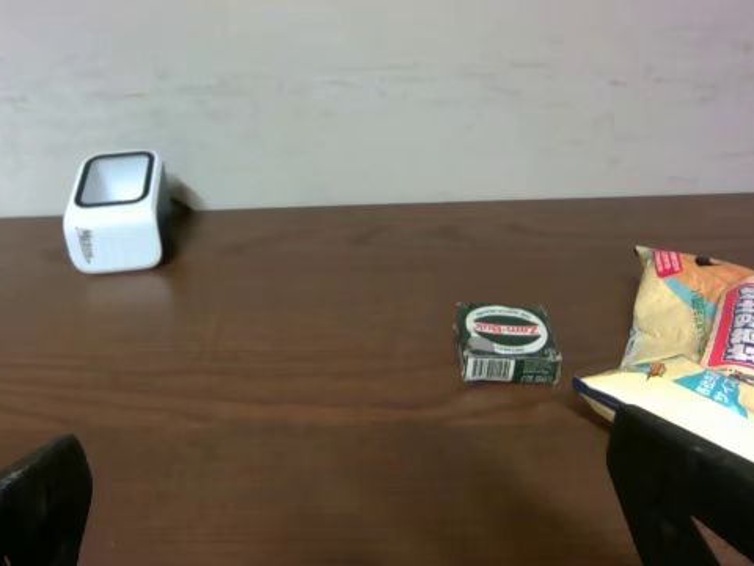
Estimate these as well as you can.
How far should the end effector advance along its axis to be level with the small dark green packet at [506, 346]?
0.222 m
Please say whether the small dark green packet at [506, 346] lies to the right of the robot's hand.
yes
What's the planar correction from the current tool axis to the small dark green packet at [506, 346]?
0.115 m right, 0.111 m down
